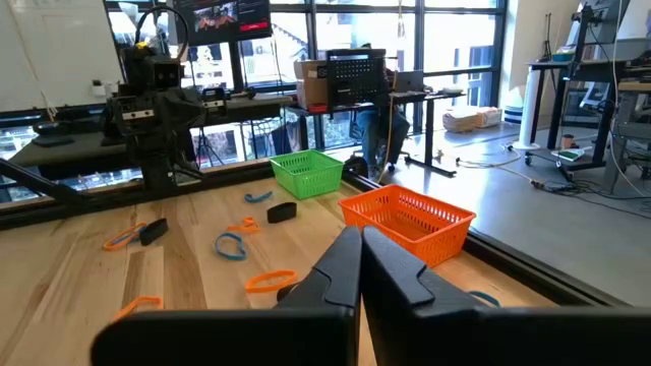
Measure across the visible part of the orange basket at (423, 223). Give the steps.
Physical size ≈ 15.9 cm
Opposite edges: (351, 197), (461, 244)
Size in pixels = √((461 − 351)² + (244 − 197)²) = 120 px
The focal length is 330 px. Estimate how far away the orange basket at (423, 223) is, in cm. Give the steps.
Depth = focal length × physical size / size in pixels = 330 × 15.9 / 120 = 43.7 cm
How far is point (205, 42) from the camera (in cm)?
121.3
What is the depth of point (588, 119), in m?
3.692
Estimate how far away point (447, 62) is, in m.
4.277
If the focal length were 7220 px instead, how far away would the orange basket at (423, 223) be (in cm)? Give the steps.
Depth = focal length × physical size / size in pixels = 7220 × 15.9 / 120 = 956.6 cm
